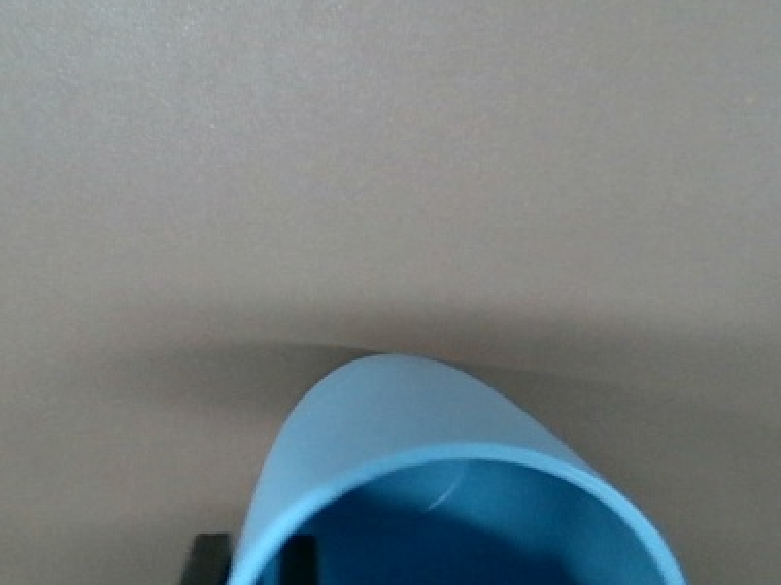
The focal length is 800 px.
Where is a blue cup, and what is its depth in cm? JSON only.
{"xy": [464, 530], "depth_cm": 21.5}
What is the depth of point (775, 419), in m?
0.224
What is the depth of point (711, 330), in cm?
22.2
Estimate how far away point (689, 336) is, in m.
0.222
